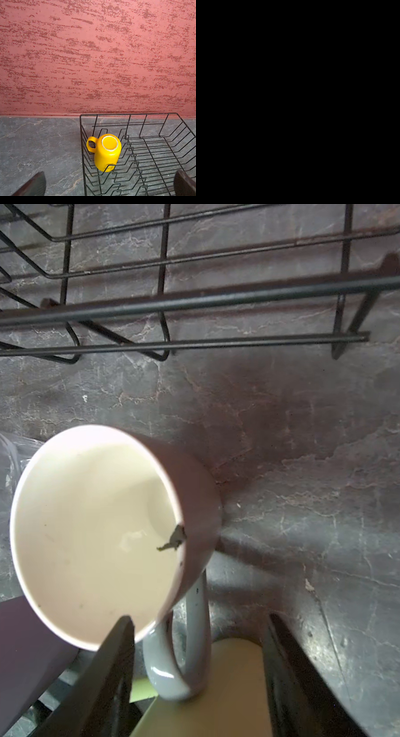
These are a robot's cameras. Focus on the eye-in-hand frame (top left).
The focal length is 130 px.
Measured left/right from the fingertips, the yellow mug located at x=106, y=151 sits 0.7 cm to the left.
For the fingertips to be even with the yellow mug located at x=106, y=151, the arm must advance 22.0 cm.
